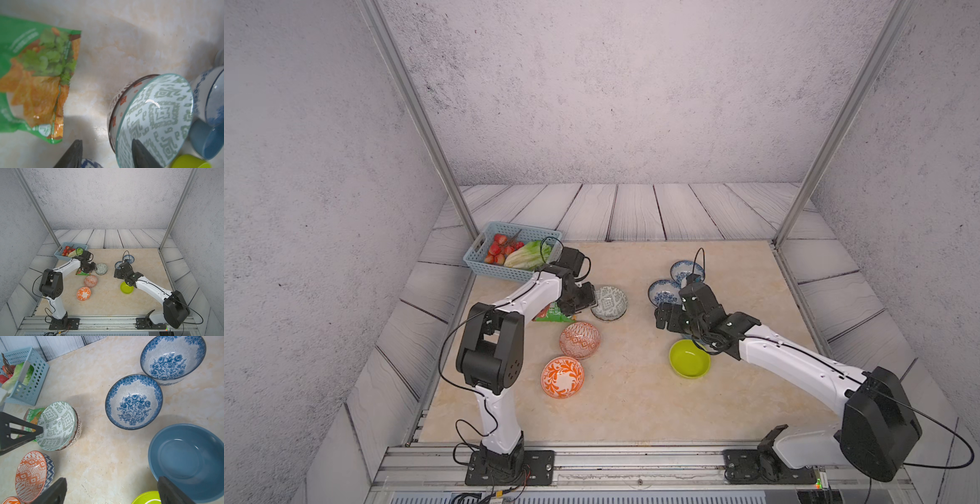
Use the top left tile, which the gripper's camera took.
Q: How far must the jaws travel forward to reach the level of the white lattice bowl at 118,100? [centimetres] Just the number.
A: 2.3
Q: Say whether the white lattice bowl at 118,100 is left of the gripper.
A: no
